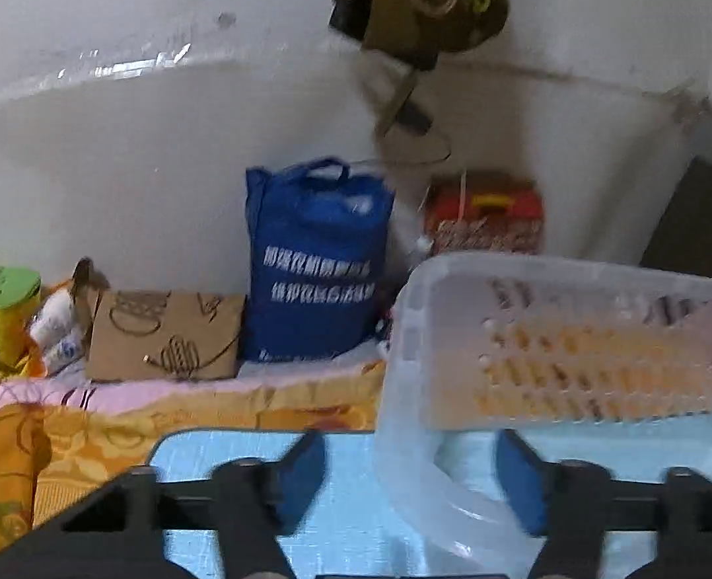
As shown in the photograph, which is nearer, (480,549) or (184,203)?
(480,549)

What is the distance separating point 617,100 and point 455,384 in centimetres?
106.7

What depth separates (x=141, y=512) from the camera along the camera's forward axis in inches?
3.01

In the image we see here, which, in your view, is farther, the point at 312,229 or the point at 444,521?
the point at 312,229

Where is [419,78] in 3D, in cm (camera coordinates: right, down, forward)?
(11.6, -41.9, 91.2)

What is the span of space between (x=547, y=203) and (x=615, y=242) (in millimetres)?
279

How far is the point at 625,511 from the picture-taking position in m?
0.077

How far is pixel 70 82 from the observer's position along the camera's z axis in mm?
751

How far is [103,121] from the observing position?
2.631 ft

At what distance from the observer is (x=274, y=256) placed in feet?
2.853

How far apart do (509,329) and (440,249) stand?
79.4 cm

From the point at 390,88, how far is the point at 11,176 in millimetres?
778

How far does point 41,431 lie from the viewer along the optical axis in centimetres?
64.0

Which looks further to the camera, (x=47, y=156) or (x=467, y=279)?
(x=47, y=156)

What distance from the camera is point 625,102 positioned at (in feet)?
3.340

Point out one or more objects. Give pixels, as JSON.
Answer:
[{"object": "clear basket", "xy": [641, 361]}]

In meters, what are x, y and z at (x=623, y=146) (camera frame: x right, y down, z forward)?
(0.659, -0.375, 1.075)

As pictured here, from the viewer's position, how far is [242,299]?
3.261 ft
